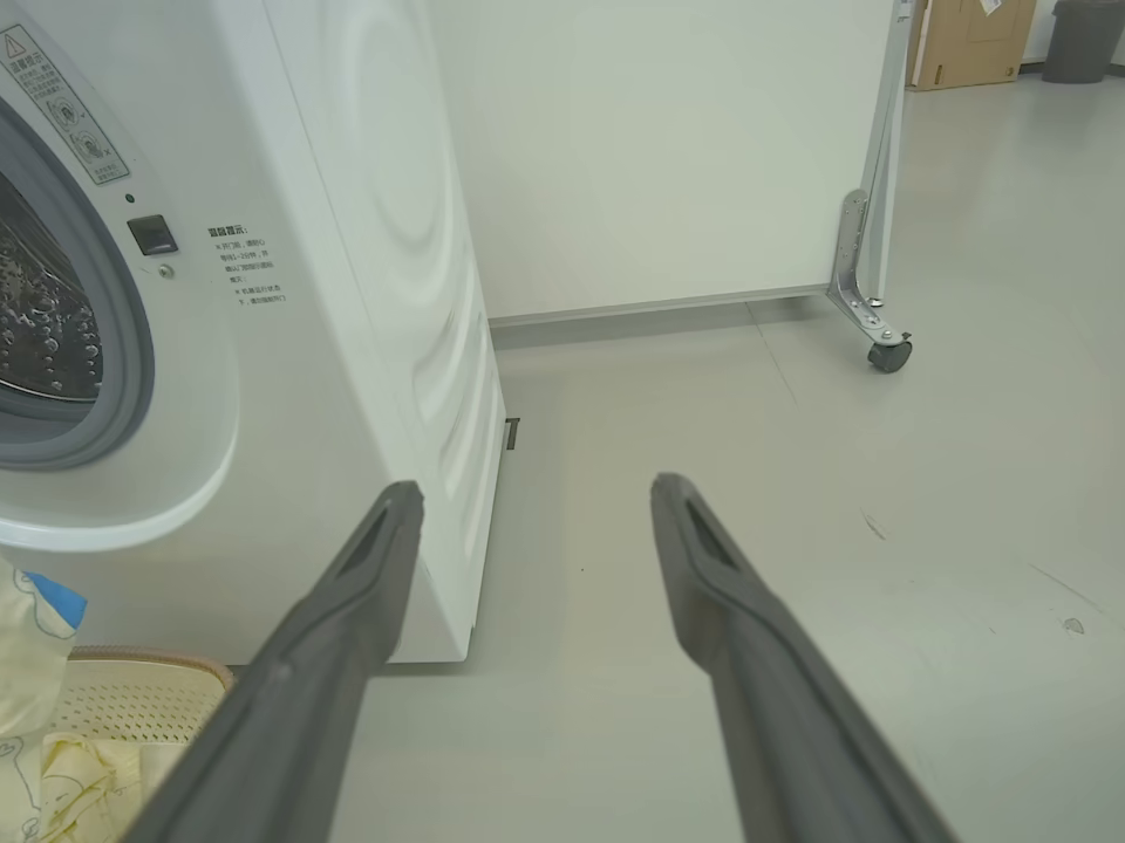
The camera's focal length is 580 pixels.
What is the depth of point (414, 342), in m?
0.479
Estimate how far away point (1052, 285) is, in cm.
100.9
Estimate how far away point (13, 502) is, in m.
0.484
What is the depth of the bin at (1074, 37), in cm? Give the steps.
Real size ~ 25.8 cm
Edge pixels: (1052, 34), (1116, 45)
Size in pixels = sqrt((1116 - 1052)**2 + (45 - 34)**2) = 65 px
Distance = focal length * real size / size in pixels = 580 * 25.8 / 65 = 230.2 cm
